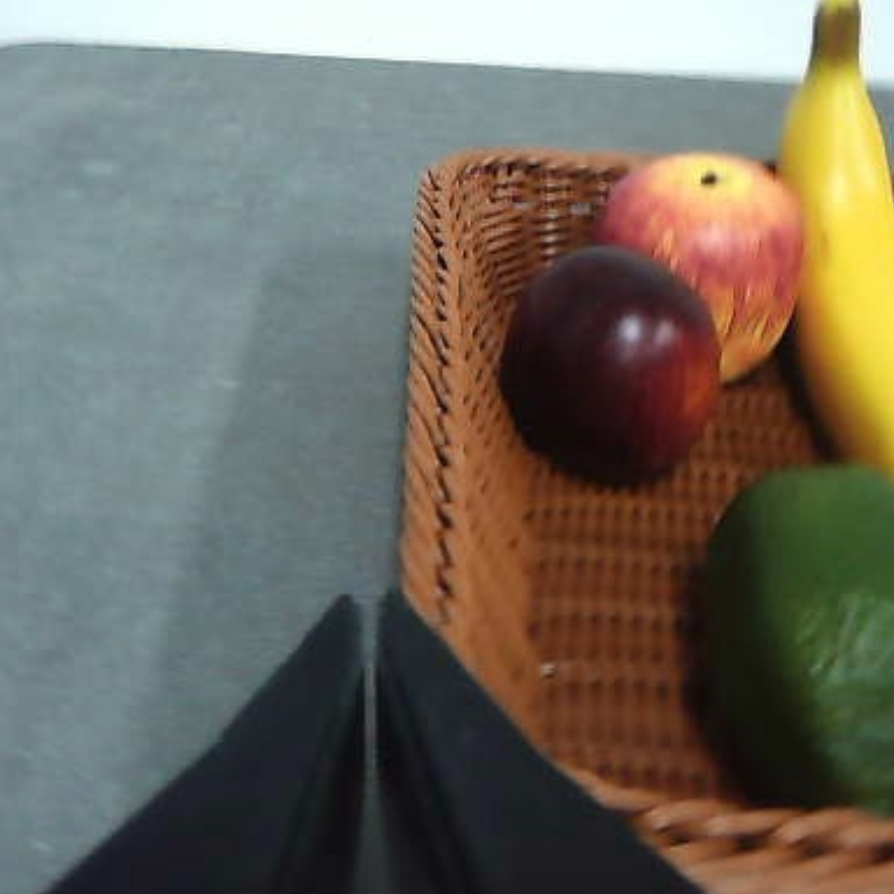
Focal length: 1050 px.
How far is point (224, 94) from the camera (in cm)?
63.4
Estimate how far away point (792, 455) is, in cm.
33.6
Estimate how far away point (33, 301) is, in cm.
40.6
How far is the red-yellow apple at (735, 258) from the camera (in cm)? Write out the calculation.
Actual size ≈ 6.8 cm
Edges: (652, 161), (789, 320)
Size in the image = sqrt((789 - 652)^2 + (320 - 161)^2) = 210 px
Depth = focal length * actual size / size in the image = 1050 * 6.8 / 210 = 34.0 cm
